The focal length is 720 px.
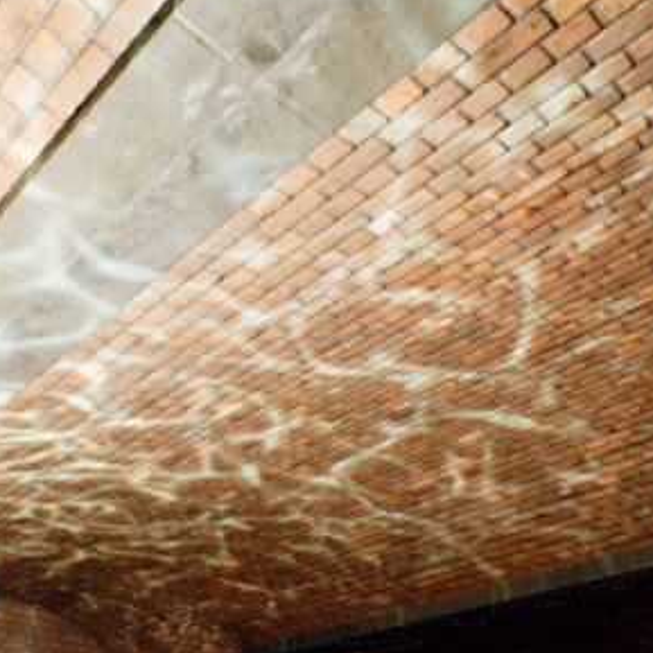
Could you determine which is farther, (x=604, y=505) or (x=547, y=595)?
(x=547, y=595)

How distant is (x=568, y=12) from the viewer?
6.85 ft

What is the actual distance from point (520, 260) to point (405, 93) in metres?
1.26

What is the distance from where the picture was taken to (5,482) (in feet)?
15.9

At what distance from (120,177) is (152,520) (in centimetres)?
424

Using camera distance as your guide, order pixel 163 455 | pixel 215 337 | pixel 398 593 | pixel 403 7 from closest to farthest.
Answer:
pixel 403 7 → pixel 215 337 → pixel 163 455 → pixel 398 593

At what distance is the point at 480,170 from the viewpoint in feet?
8.76

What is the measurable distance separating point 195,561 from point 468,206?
4970mm

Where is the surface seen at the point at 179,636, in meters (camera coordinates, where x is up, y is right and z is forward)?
(-3.30, -1.57, 7.62)

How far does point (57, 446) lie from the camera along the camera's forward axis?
4.41 meters

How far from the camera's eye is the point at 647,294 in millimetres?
3547

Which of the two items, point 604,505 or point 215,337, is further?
point 604,505

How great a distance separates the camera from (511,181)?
2762mm

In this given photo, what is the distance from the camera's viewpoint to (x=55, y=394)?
375 cm

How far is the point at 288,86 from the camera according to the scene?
2.03 metres

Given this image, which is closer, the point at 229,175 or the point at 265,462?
the point at 229,175

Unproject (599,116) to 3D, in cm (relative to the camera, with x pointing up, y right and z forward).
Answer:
(72, 94, 251)

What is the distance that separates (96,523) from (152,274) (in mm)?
3907

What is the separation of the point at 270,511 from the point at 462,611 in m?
2.02

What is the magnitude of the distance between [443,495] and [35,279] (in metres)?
3.60

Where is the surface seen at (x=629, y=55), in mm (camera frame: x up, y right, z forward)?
(841, 939, 2281)

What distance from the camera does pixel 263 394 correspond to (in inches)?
164

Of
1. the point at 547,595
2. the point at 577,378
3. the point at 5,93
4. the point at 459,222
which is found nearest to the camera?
the point at 5,93
